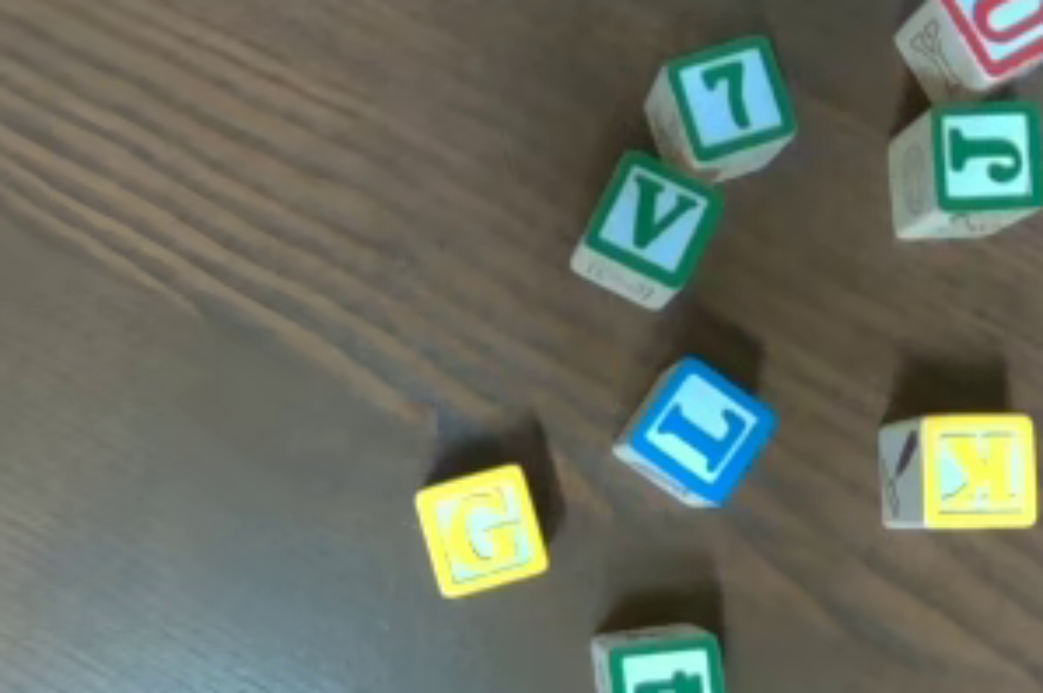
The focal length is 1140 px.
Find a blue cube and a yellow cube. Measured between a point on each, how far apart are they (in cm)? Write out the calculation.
Blue cube: pixel (705, 425), depth ~ 30.6 cm
Yellow cube: pixel (477, 512), depth ~ 30.8 cm
Difference in the image plane ~ 6.6 cm
Depth difference = 30.8 - 30.6 = 0.2 cm
Total distance = sqrt(difference in the image plane**2 + depth difference**2) = sqrt(6.6**2 + 0.2**2) = 6.6 cm
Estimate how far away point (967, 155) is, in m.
0.307
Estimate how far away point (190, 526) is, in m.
0.341
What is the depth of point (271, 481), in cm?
34.0
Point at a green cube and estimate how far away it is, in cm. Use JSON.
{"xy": [656, 666], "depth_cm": 30.4}
